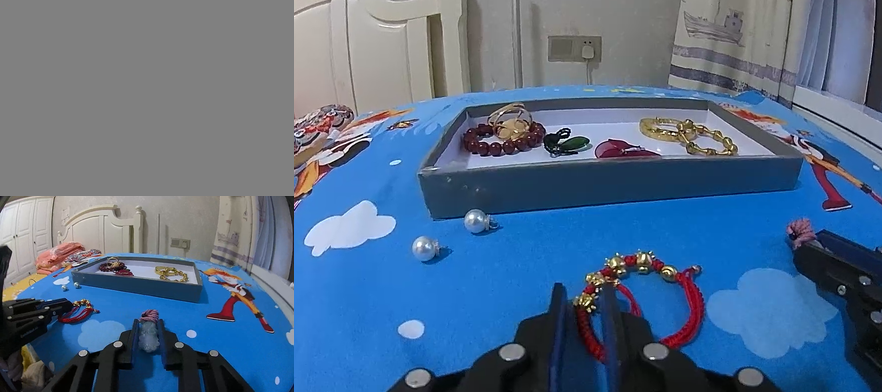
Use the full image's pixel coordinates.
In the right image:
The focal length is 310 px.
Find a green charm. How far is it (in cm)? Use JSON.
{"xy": [568, 142], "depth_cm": 26.1}
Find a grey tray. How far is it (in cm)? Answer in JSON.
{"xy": [611, 189], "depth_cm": 19.1}
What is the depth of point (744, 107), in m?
0.495
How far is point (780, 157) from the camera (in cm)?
20.1
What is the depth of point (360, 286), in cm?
13.1
